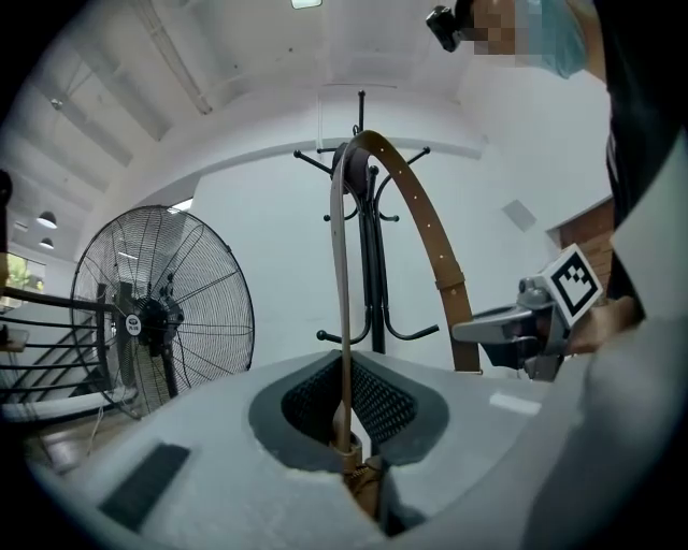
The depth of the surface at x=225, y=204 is 906 millimeters.
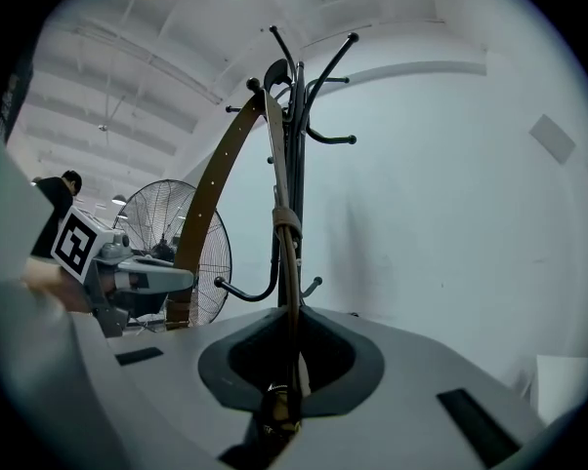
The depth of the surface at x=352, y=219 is 555 millimeters.
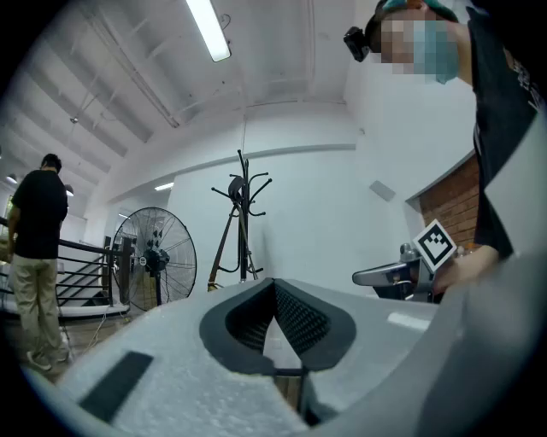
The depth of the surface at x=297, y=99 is 1531 millimeters.
